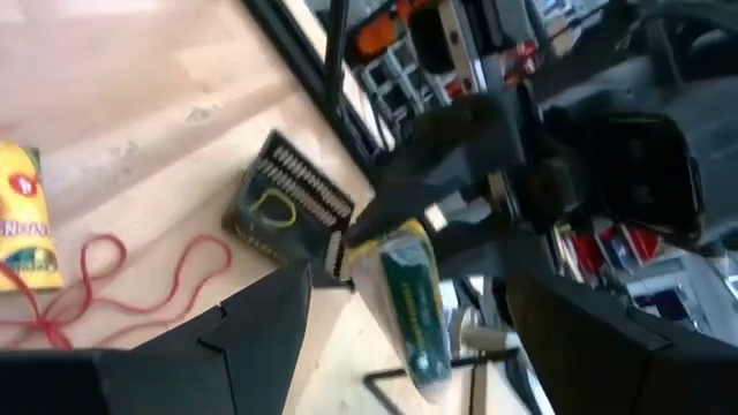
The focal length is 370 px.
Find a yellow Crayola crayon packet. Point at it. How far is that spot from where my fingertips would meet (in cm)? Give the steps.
Where the fingertips would meet: at (407, 273), depth ≈ 10.9 cm
Yellow Crayola crayon packet: at (27, 243), depth ≈ 20.6 cm
Ahead = object depth - fingertip depth = 20.6 - 10.9 = 9.7 cm
Right of the fingertips ≈ -20.2 cm
Down from the fingertips ≈ 0.0 cm
Straight-line distance = sqrt(ahead^2 + right^2 + down^2) = sqrt(9.7^2 + (-20.2)^2 + 0.0^2) = 22.4 cm
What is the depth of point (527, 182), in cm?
16.6
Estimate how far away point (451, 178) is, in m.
0.149
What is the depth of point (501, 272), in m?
0.162
